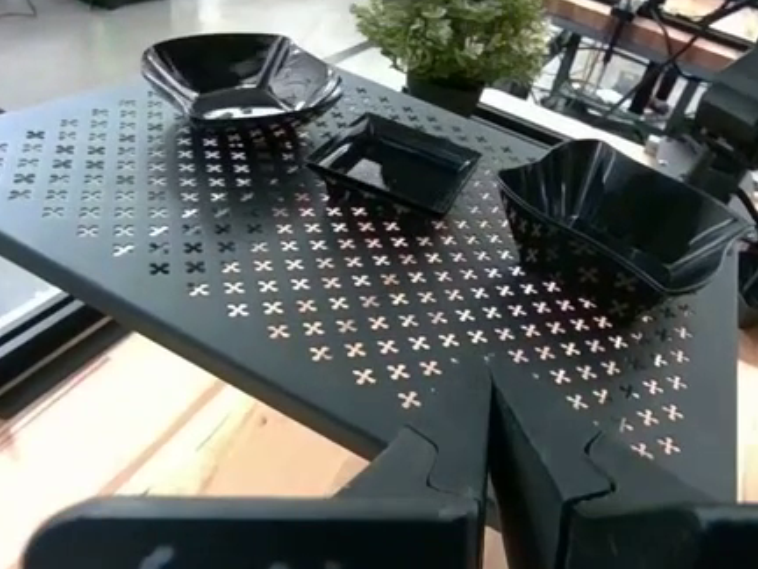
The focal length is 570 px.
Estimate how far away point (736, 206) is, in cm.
63.6
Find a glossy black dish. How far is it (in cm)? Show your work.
Pixel: (241, 79)
Endpoints: (146, 80), (341, 80)
Size in the image = 341 - 146 = 195 px
Actual size ≈ 8.7 cm
Depth = focal length * actual size / size in the image = 570 * 8.7 / 195 = 25.4 cm
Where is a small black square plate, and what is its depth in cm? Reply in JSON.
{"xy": [381, 158], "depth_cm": 26.0}
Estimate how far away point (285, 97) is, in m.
0.280
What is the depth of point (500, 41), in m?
0.529
